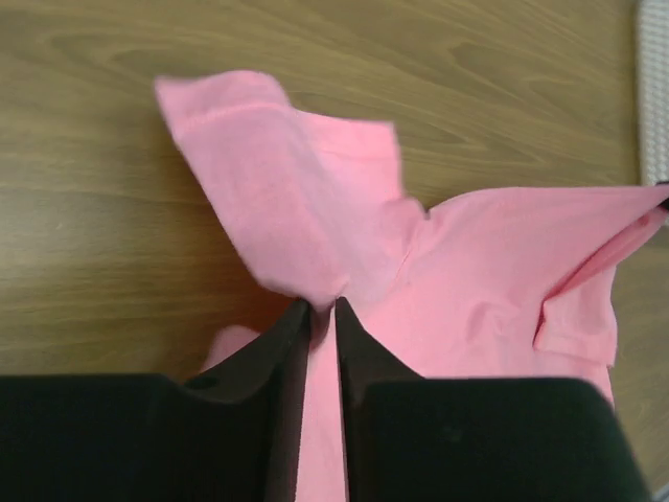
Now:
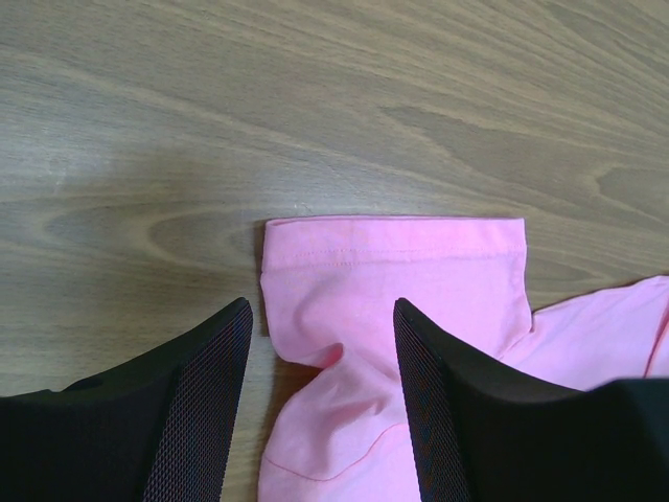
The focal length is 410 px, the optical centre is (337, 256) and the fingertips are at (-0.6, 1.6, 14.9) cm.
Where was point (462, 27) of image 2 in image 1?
out of view
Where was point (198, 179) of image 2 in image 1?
out of view
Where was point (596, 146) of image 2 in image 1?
[442, 19]
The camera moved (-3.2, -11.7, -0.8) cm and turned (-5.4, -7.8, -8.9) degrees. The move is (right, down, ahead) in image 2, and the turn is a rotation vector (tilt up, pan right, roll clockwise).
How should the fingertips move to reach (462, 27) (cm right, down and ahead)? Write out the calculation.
In image 1: out of view, so can't triangulate
Depth ≈ 22.7 cm
Right of the camera = (x − centre x) × depth / focal length = (462 − 337) × 22.7 / 410 = 6.9 cm
Down from the camera = (y − centre y) × depth / focal length = (27 − 256) × 22.7 / 410 = -12.7 cm
From the fingertips = (right, down, depth) − fingertips = (6.9, -12.7, 22.7) − (-0.6, 1.6, 14.9) = (7.5, -14.3, 7.8) cm
If I closed now, would that point be between the fingertips? no
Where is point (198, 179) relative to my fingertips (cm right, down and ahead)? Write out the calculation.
In image 1: out of view, so can't triangulate
Depth ≈ 17.6 cm
Right of the camera = (x − centre x) × depth / focal length = (198 − 337) × 17.6 / 410 = -6.0 cm
Down from the camera = (y − centre y) × depth / focal length = (179 − 256) × 17.6 / 410 = -3.3 cm
From the fingertips = (right, down, depth) − fingertips = (-6.0, -3.3, 17.6) − (-0.6, 1.6, 14.9) = (-5.4, -4.9, 2.7) cm
If I closed now, would that point be between the fingertips? no
